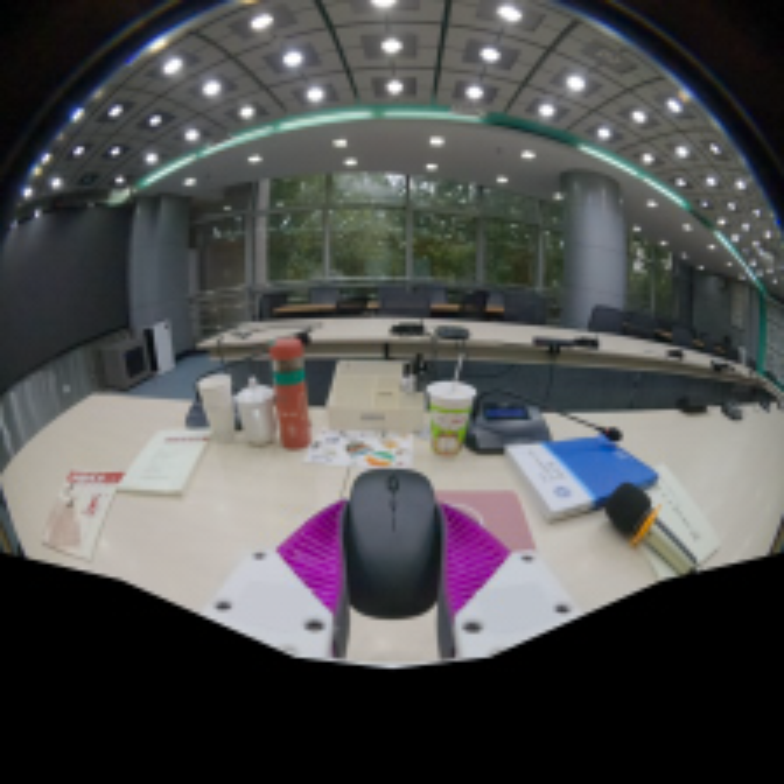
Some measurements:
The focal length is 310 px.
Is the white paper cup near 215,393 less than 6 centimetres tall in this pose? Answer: No.
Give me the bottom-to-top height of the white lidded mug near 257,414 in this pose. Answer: 12.1 centimetres.
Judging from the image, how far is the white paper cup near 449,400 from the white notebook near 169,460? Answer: 59.1 centimetres.
